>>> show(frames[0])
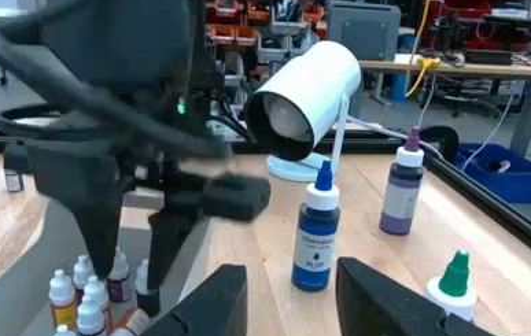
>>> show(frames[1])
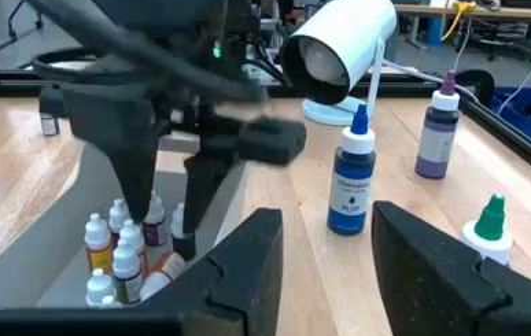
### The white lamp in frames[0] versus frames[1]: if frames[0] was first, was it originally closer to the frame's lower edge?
yes

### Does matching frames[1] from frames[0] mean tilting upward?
no

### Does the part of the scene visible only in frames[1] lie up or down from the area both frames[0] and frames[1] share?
down

